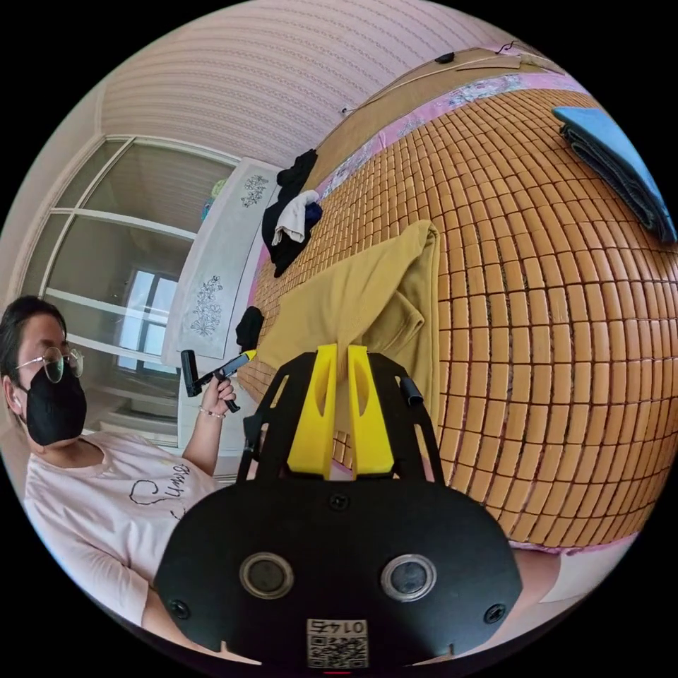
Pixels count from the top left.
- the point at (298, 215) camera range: 631 millimetres
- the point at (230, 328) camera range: 1208 millimetres
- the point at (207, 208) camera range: 1189 millimetres
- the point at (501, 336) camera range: 178 millimetres
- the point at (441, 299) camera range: 244 millimetres
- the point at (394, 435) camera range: 67 millimetres
